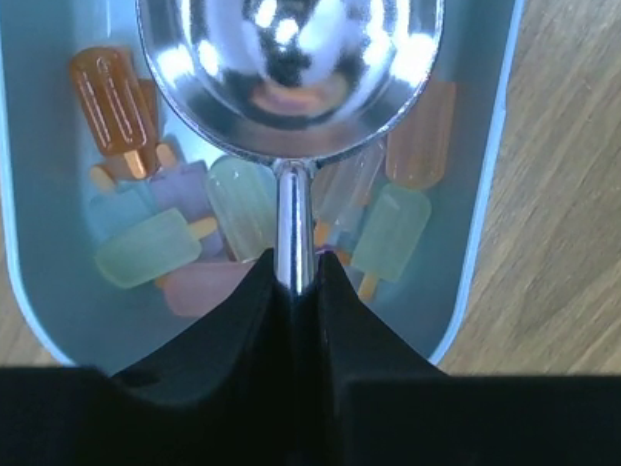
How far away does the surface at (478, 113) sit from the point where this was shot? 5.4 in
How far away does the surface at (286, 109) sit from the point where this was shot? 5.2 in
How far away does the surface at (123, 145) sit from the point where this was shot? 6.1 in
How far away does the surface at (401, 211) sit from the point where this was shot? 6.3 in
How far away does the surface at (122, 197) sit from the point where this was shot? 6.4 in
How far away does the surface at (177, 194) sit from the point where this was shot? 6.4 in
